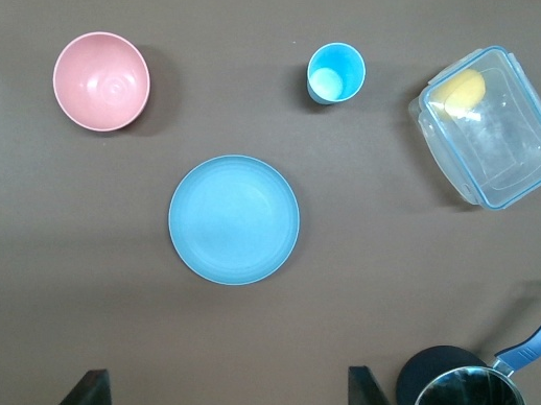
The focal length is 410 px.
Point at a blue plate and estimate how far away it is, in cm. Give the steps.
Pixel: (235, 219)
Opposite edges: (205, 278), (263, 161)
Size in the image = √((263 − 205)² + (278 − 161)²) = 131 px
Real size ≈ 20.2 cm
Distance = focal length × real size ÷ size in the image = 410 × 20.2 ÷ 131 = 63.2 cm
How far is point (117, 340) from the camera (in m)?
0.659
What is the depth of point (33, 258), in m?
0.643
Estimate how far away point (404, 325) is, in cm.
65.8
